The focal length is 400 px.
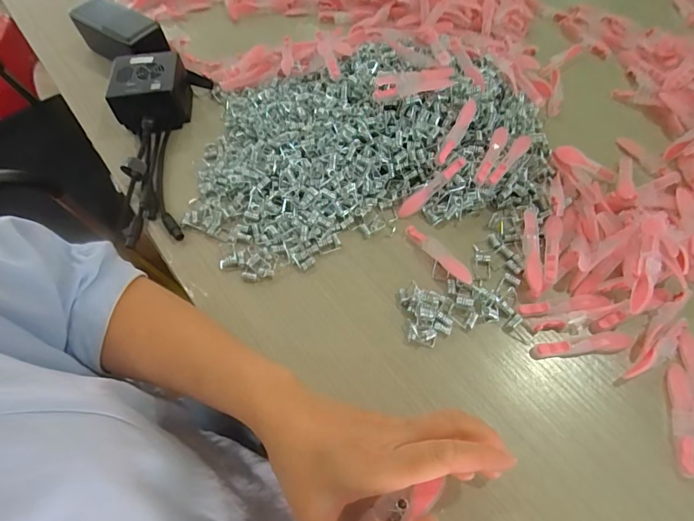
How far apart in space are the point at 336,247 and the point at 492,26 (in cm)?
39.5

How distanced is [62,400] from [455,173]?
339 mm

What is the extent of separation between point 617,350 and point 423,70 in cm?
31.3

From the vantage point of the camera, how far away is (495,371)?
31.1 cm

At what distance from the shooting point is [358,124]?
399 millimetres

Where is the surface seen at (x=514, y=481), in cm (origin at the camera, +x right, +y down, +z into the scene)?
(11.4, 15.0, 27.0)

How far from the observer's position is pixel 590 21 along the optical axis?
1.719 feet

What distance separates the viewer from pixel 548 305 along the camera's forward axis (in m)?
0.324

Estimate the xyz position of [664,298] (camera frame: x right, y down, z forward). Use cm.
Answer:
(26.3, 3.2, 33.0)

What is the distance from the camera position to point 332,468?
0.748 ft

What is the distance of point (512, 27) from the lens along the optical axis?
20.74 inches

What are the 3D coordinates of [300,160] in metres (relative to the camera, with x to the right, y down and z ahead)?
(-0.046, -0.099, 0.394)

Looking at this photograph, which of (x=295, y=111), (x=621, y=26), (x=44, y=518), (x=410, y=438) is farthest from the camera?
(x=621, y=26)

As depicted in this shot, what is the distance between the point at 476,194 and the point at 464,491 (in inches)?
9.71

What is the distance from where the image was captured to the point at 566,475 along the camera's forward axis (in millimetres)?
272

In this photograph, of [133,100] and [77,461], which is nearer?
[77,461]

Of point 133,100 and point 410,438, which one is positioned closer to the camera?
point 410,438

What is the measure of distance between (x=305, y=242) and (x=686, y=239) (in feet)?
1.100

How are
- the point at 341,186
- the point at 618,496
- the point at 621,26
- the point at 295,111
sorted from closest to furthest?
the point at 618,496 < the point at 341,186 < the point at 295,111 < the point at 621,26

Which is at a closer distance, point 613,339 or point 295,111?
point 613,339

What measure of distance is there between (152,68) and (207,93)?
0.068 metres

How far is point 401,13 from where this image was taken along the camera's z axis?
554 mm

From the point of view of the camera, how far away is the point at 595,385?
0.987 feet
